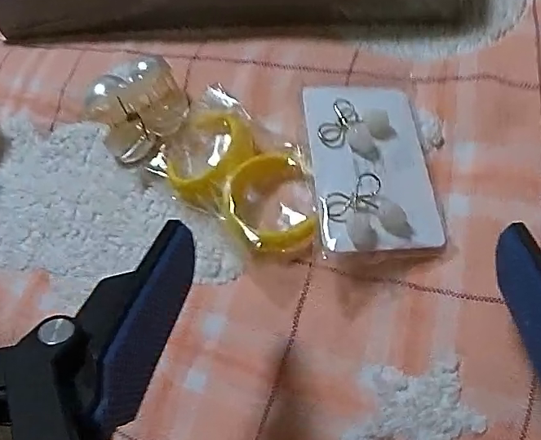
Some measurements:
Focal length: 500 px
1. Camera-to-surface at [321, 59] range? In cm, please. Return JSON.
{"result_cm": 20.3}
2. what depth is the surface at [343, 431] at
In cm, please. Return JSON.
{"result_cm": 14.0}
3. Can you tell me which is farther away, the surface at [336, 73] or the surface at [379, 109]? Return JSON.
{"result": "surface at [336, 73]"}
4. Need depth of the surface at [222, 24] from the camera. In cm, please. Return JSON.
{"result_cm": 23.0}
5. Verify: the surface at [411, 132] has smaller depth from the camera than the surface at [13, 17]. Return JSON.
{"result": true}
